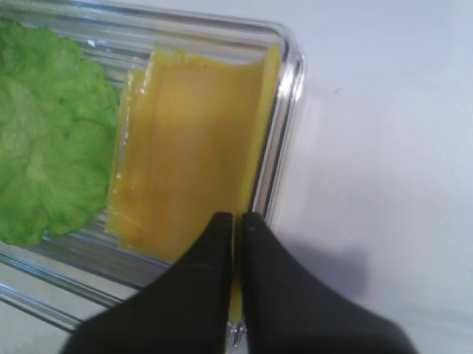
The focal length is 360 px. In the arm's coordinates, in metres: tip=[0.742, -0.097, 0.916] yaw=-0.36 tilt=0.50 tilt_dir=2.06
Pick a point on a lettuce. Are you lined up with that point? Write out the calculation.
Lettuce: at (60, 103)
Spot straight below the gripper: (287, 206)
Gap right in the image ≈ -0.114 m
Gap up in the image ≈ 0.053 m
Image right, in the arm's axes = (cos(yaw), sin(yaw)) = (cos(-0.36), sin(-0.36)) = (0.936, -0.352)
Image up, in the arm's axes = (-sin(yaw), cos(yaw)) = (0.352, 0.936)
Move = gap right × image right + gap up × image up = -0.114 × (0.936, -0.352) + 0.053 × (0.352, 0.936) = (-0.088, 0.090) m
New position = tip + move = (0.742, -0.097) + (-0.088, 0.090) = (0.654, -0.007) m
Length of the move = √((-0.088)² + 0.090²) = 0.126 m
Lined up (within 0.02 m)? 0.126 ≥ 0.02, so no
